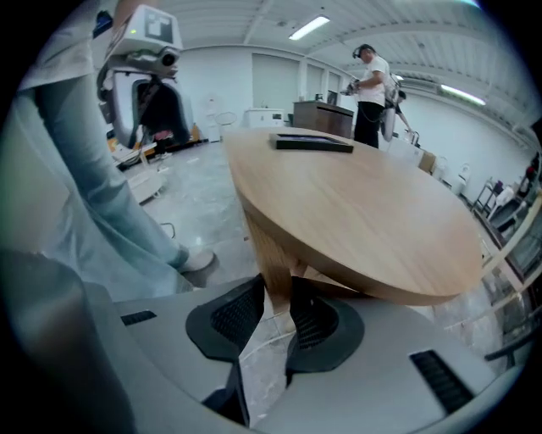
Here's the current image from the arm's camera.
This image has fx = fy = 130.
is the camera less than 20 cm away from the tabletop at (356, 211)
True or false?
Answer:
True
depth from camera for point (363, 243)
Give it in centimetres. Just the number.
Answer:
6.1
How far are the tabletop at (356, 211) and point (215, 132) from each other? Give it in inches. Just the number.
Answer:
159.7
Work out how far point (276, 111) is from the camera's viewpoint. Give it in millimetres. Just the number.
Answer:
3056
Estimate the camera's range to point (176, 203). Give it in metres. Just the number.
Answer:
0.841
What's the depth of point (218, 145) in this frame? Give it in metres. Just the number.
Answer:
2.415
